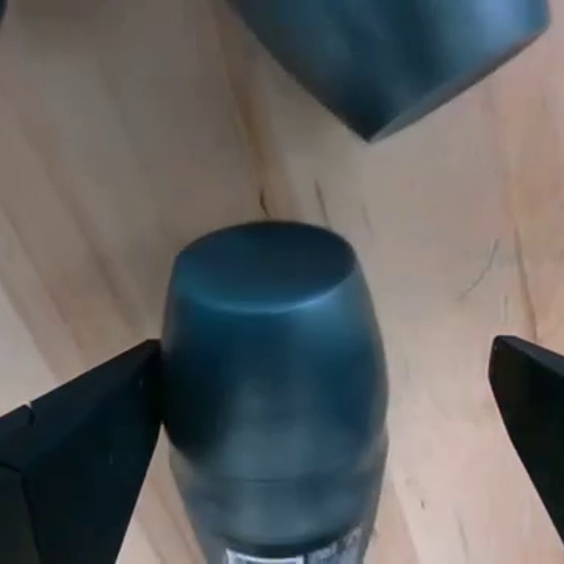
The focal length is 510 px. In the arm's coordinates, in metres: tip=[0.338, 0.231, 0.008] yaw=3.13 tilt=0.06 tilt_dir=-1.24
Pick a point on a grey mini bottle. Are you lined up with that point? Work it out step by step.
Grey mini bottle: pixel (273, 384)
Where the gripper would land: (343, 366)
Error right in the image ≈ -0.014 m
Error up in the image ≈ 0.009 m (as if seen from straight overhead; perspective puts the point's pixel below the landing spot)
Image right, in the arm's axes = (cos(yaw), sin(yaw)) = (cos(3.13), sin(3.13)) = (-1.000, 0.012)
Image up, in the arm's axes = (-sin(yaw), cos(yaw)) = (-0.012, -1.000)
Move = error right * image right + error up * image up = -0.014 * (-1.000, 0.012) + 0.009 * (-0.012, -1.000) = (0.014, -0.009) m
New position = tip + move = (0.338, 0.231) + (0.014, -0.009) = (0.352, 0.222) m
Distance to move = sqrt(0.014^2 + (-0.009)^2) = 0.017 m
Lined up (within 0.02 m)? 0.017 < 0.02, so yes
